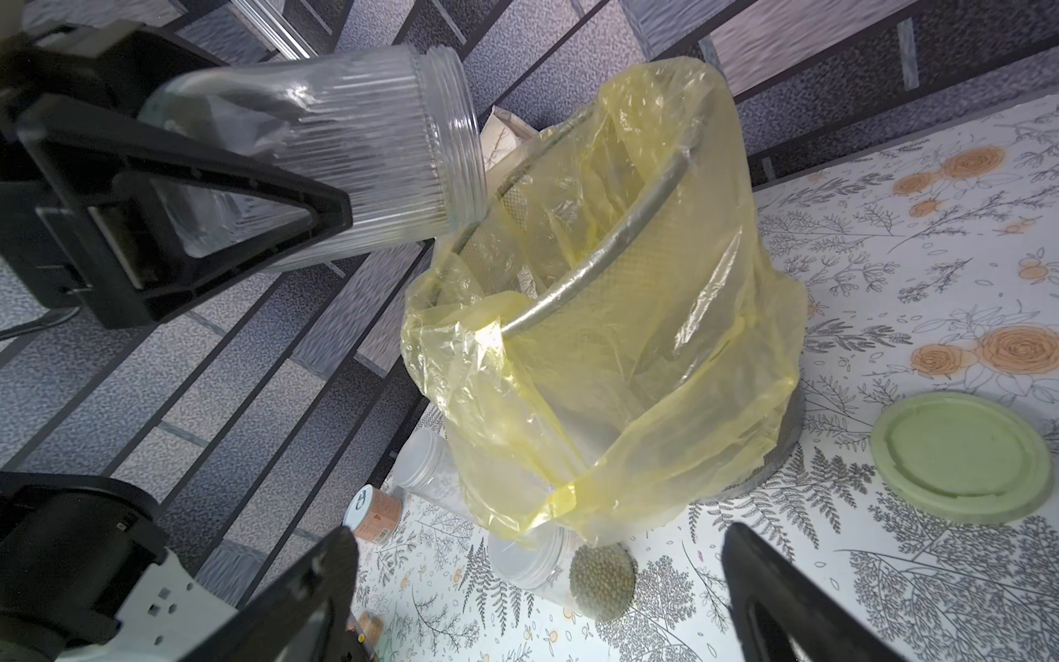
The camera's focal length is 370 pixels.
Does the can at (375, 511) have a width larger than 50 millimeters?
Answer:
yes
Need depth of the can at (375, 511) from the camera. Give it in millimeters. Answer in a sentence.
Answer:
The camera sees the can at (375, 511) at a depth of 614 millimeters.
